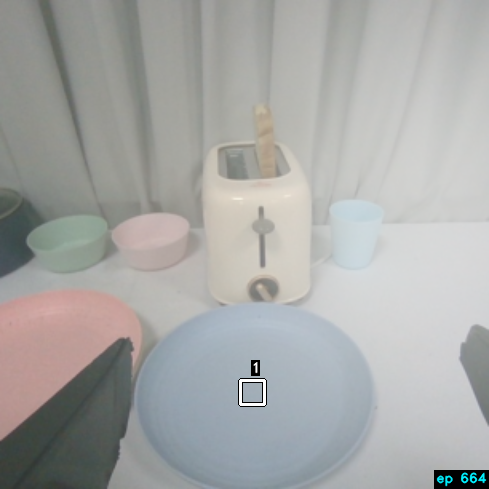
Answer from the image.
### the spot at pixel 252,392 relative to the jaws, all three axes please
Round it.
left 0 centimeters, then down 25 centimeters, then forward 20 centimeters

